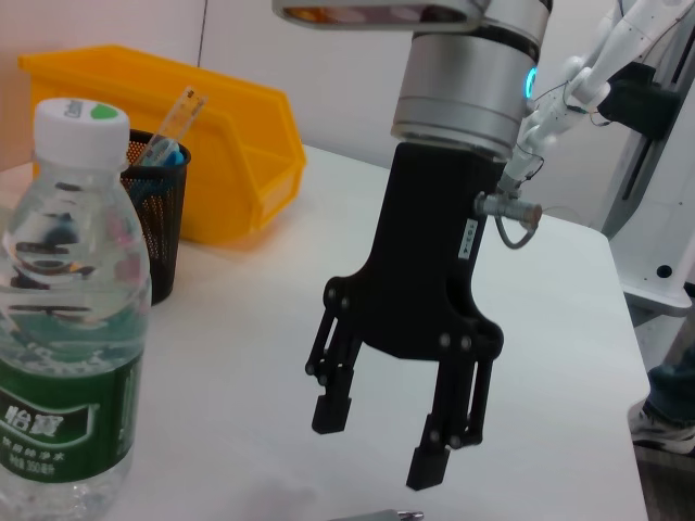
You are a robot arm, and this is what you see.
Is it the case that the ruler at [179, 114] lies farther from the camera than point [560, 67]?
No

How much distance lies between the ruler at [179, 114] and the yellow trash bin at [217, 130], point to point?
6.2 centimetres

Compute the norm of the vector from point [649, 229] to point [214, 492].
196.1 centimetres

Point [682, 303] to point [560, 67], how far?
90.7 centimetres

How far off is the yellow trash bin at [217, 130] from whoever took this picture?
51.6 centimetres

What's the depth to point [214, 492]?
33.1 centimetres

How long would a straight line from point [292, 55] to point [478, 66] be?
69.9 centimetres

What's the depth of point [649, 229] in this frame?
200.8 centimetres

